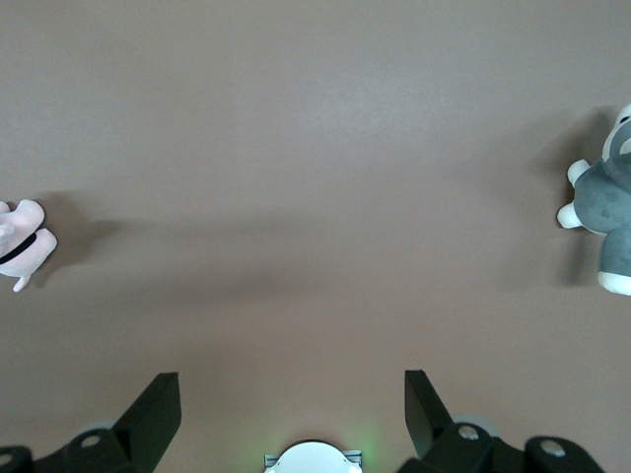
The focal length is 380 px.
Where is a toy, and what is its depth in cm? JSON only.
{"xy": [27, 245], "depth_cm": 57.6}
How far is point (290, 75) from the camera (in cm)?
58.1
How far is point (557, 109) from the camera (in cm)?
59.8
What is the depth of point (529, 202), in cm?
63.1
